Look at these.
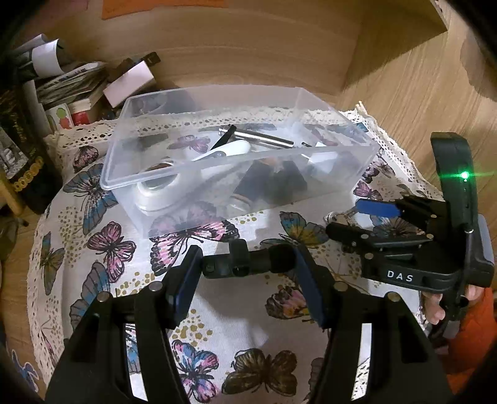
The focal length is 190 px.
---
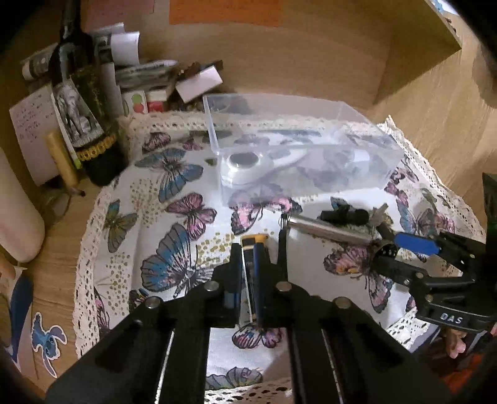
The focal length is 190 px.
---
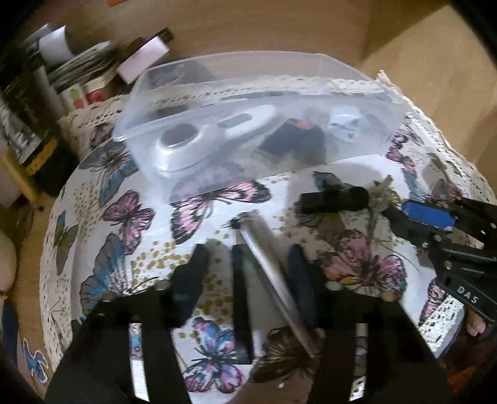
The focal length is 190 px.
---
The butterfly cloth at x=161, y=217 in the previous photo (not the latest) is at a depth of 18.1cm.
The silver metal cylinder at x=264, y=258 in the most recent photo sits 11.1cm from the camera.
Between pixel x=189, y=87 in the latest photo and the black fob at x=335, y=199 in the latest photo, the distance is 22.5cm.
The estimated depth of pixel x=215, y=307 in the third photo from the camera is 10.2cm.
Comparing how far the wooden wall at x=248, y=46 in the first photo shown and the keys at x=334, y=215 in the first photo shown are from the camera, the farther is the wooden wall.
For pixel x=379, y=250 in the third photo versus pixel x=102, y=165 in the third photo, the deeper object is pixel x=102, y=165 in the third photo.
